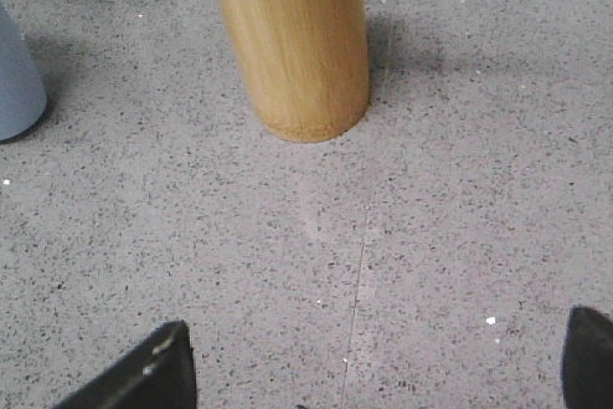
If the picture loses rows of pixels from its top, does the bamboo cup at (292, 1) outlast the blue cup at (13, 90)?

no

Pushed sideways the short way to the frame's border, which border does the blue cup at (13, 90) hit, right or left?

left

If the image is read out row by row starting from the top, is the bamboo cup at (292, 1) reached after the blue cup at (13, 90)?

no

If the camera image were accidentally flipped horizontally once, which side of the gripper would the bamboo cup at (292, 1) be on, right or left?

right

Suppose someone rolled the bamboo cup at (292, 1) directly at the blue cup at (13, 90). Would it head toward the left or right of the photo?

left

